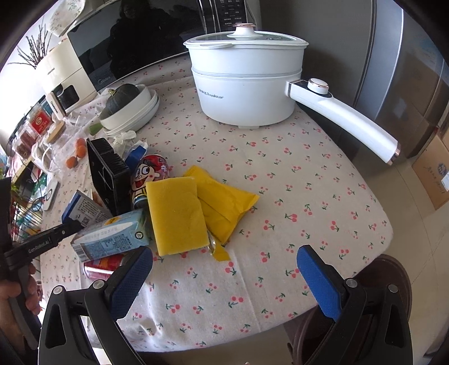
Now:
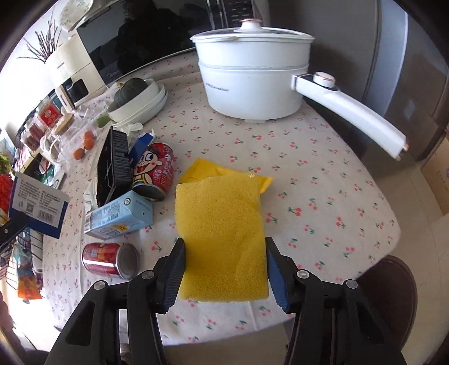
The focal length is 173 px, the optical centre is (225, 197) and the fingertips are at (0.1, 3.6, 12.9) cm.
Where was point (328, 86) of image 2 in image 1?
[322, 93]
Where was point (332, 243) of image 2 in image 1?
[327, 246]
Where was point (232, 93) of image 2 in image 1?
[226, 100]
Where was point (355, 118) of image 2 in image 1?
[348, 124]
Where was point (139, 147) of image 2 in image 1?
[133, 159]
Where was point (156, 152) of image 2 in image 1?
[151, 164]
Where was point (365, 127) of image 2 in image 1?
[358, 133]
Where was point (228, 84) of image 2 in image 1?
[222, 91]
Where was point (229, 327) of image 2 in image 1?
[235, 331]
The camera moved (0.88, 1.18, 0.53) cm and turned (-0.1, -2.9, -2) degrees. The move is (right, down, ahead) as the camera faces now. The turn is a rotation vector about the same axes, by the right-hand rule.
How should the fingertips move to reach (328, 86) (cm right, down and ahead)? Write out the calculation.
Same point in image 1: (322, 93)
Lens distortion: too large to triangulate
Depth by eye ≈ 18.7 cm
Right of the camera ≈ 15.6 cm
Down from the camera ≈ -16.8 cm
Offset = (right, down, depth) - fingertips = (15.6, -16.8, 18.7) - (0.1, 3.6, 12.9) = (15.5, -20.4, 5.8) cm
Between the fingers? no
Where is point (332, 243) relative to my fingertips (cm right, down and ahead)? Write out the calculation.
Same point in image 1: (327, 246)
Lens distortion: too large to triangulate
Depth by eye ≈ 18.0 cm
Right of the camera ≈ 13.2 cm
Down from the camera ≈ 5.7 cm
Offset = (right, down, depth) - fingertips = (13.2, 5.7, 18.0) - (0.1, 3.6, 12.9) = (13.1, 2.1, 5.1) cm
Between the fingers? no
